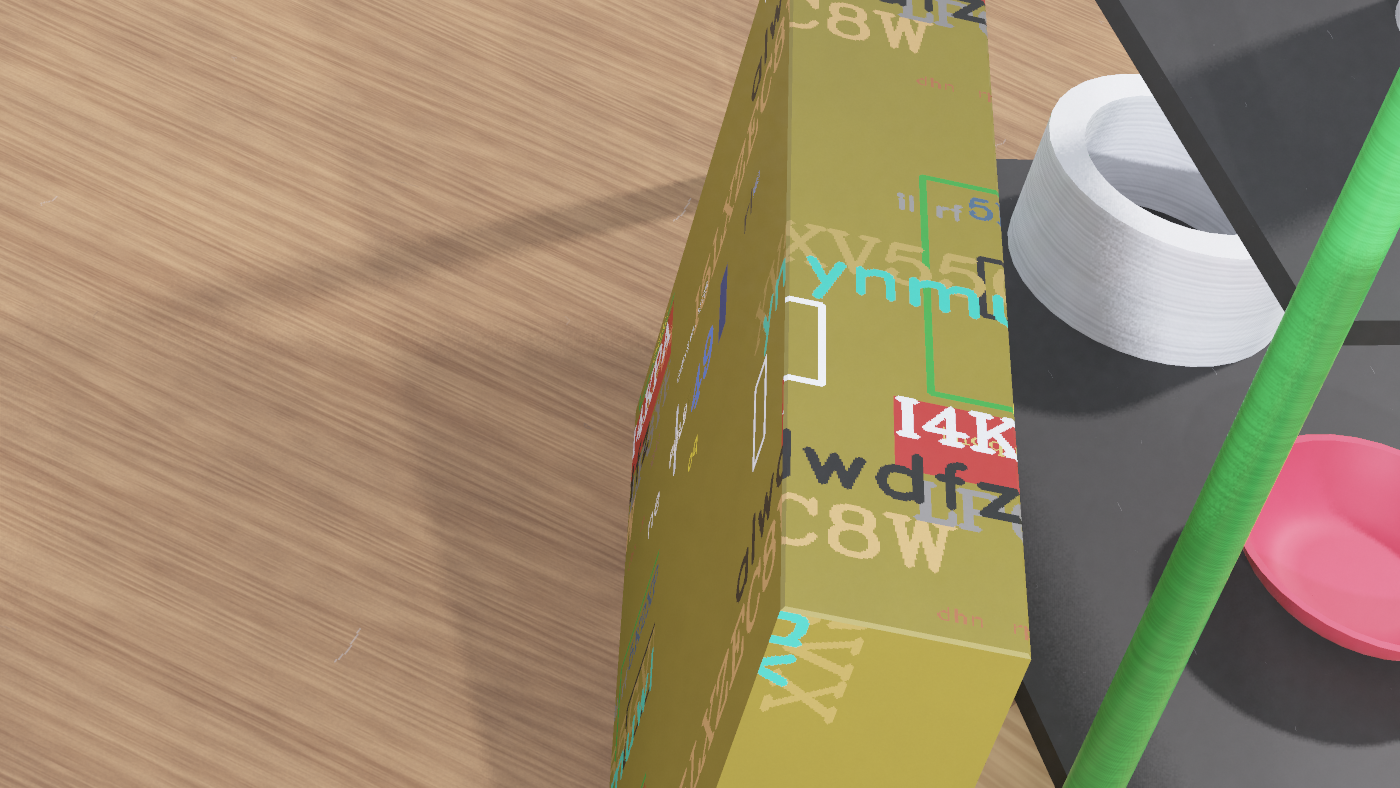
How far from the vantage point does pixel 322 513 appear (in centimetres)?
92.7

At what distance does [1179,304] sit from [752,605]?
393 mm

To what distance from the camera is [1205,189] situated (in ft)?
3.669

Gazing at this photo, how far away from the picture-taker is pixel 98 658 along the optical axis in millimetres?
864

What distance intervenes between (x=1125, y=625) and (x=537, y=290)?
8.77 inches

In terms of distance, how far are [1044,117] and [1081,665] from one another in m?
0.300

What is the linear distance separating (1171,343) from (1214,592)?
9.44 inches

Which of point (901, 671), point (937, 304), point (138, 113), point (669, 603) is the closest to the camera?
point (901, 671)

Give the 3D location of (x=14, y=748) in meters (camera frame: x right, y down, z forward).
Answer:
(-0.182, 0.094, 0.833)

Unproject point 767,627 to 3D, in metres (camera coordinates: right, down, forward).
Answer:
(0.014, 0.050, 0.665)

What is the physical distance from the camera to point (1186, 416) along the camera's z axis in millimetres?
1045

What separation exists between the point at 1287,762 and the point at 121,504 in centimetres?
35.2

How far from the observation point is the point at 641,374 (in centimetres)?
101.0

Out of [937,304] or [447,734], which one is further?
[447,734]

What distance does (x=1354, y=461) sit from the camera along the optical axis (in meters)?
1.019

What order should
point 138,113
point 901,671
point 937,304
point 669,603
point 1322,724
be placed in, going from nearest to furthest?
point 901,671
point 937,304
point 669,603
point 1322,724
point 138,113

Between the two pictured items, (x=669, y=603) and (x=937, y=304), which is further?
(x=669, y=603)

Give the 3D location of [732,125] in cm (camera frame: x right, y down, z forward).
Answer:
(0.9, -7.7, 89.6)

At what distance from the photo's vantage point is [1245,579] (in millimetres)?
989

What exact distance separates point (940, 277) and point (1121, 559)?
255 millimetres

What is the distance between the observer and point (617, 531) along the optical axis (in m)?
0.952

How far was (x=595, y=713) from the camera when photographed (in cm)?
89.3

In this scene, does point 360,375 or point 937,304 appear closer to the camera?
point 937,304
